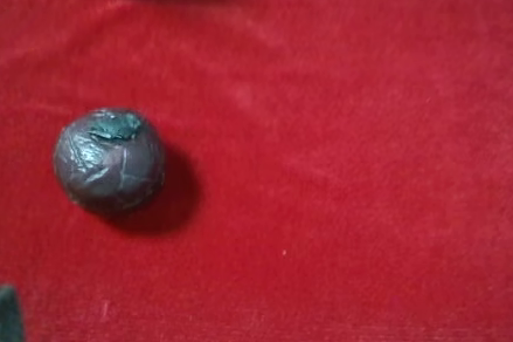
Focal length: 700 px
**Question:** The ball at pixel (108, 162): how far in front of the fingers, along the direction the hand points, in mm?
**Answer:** Approximately 234 millimetres.

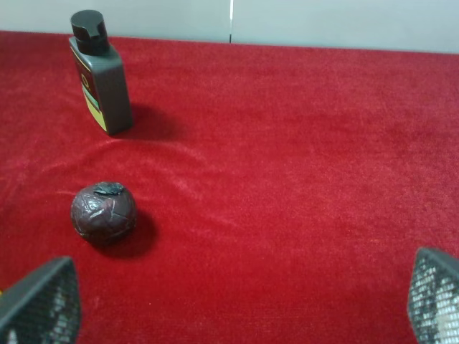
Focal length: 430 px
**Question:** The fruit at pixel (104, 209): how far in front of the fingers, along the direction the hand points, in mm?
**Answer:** Approximately 245 millimetres.

